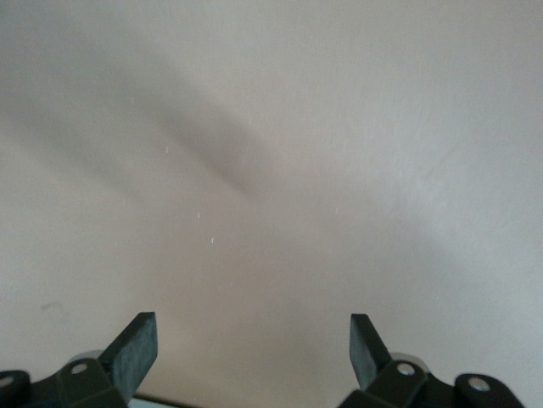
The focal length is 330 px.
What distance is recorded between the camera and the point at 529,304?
1.037 ft

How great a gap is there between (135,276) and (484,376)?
27.6 cm

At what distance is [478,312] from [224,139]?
29.1cm

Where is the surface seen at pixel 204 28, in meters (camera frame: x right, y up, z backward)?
(-0.047, 0.122, -0.223)

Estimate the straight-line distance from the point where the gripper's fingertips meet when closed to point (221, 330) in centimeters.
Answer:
17.5

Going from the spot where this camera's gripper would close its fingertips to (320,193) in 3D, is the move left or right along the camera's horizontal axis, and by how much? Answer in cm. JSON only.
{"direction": "right", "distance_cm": 4.8}

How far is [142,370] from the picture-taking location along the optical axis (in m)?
0.133

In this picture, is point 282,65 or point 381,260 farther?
point 381,260

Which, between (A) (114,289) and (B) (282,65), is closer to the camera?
(B) (282,65)

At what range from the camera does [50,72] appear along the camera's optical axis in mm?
232

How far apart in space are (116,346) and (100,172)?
181 millimetres

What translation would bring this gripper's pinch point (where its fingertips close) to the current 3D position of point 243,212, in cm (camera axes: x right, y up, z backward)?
(-1.6, 5.8, -11.1)

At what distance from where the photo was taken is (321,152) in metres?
0.257

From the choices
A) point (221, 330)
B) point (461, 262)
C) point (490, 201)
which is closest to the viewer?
point (490, 201)

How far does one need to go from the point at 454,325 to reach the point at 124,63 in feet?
1.220

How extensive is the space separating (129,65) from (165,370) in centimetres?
29.4

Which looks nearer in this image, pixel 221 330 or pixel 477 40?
pixel 477 40

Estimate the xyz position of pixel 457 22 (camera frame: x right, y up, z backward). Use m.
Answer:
(0.126, 0.126, -0.223)

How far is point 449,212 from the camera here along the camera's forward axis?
0.911 feet

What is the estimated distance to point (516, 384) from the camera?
1.176ft

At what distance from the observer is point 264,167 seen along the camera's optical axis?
261 millimetres

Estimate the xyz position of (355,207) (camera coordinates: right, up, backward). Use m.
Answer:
(0.068, 0.000, -0.275)

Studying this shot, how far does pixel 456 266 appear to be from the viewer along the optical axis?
0.298m

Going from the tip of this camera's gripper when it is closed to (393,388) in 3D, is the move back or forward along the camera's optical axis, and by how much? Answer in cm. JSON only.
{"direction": "back", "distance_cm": 6.9}

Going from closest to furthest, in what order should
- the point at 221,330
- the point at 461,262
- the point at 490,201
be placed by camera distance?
the point at 490,201 → the point at 461,262 → the point at 221,330

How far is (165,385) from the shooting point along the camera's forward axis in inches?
13.89

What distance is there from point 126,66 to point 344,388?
37.1 cm
